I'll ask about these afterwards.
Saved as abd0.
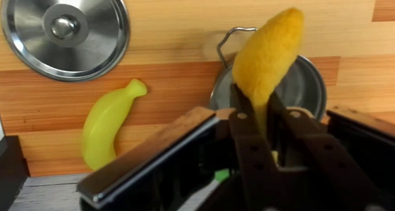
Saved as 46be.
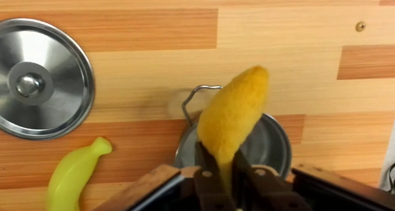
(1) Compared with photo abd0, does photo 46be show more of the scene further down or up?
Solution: up
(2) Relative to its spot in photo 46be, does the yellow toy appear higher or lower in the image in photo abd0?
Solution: higher
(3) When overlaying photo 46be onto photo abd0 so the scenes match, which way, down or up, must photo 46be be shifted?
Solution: up
